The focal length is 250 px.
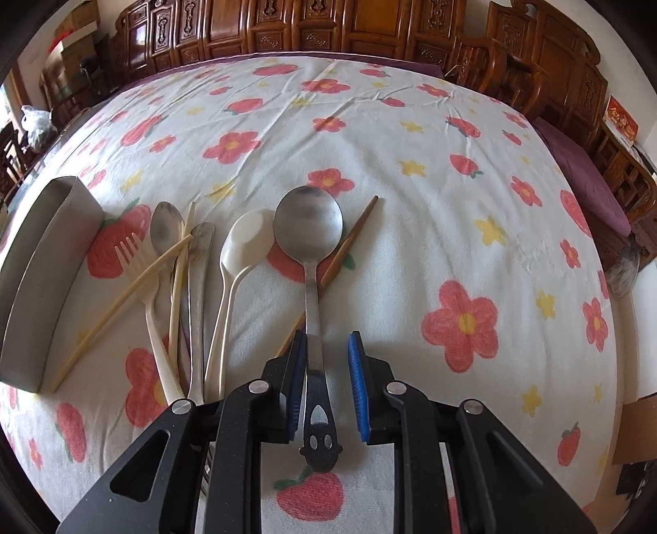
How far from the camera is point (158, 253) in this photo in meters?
0.149

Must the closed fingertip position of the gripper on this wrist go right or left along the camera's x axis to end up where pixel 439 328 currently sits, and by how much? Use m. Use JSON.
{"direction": "right", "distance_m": 0.063}

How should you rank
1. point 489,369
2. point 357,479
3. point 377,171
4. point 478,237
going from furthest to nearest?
point 377,171 → point 478,237 → point 489,369 → point 357,479

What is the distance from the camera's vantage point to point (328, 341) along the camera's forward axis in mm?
129

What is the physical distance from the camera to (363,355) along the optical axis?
100 mm

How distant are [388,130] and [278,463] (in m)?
0.285

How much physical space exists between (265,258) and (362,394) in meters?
0.101

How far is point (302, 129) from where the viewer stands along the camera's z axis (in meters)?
0.218

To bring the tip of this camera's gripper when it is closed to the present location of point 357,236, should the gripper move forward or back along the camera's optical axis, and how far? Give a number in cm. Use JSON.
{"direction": "forward", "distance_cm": 3.0}

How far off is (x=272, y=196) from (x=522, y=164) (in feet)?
0.978

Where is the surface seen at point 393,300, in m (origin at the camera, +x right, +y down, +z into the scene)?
(0.038, 0.013, 0.140)

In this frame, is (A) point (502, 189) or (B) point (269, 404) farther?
(A) point (502, 189)

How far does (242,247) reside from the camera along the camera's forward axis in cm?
13.3

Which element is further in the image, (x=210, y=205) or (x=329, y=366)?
(x=210, y=205)

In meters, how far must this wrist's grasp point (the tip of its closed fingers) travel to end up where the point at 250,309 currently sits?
0.048

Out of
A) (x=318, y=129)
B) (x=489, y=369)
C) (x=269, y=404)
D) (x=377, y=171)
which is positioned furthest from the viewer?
(x=318, y=129)

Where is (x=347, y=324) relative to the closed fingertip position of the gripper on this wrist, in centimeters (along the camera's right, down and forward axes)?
(1.0, -1.1, 0.4)

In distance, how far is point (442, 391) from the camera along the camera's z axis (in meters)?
0.116

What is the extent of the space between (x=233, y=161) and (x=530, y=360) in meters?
0.278

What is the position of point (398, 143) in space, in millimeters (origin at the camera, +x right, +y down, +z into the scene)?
(68, -128, 211)

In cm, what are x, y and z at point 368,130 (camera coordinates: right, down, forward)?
(4.1, -14.6, 22.0)

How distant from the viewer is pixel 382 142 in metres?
0.210

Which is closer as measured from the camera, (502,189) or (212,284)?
(212,284)

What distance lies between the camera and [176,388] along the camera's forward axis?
10.4 cm

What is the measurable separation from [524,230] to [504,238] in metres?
0.035

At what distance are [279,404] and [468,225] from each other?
0.569ft

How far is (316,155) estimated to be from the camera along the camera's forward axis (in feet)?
0.649
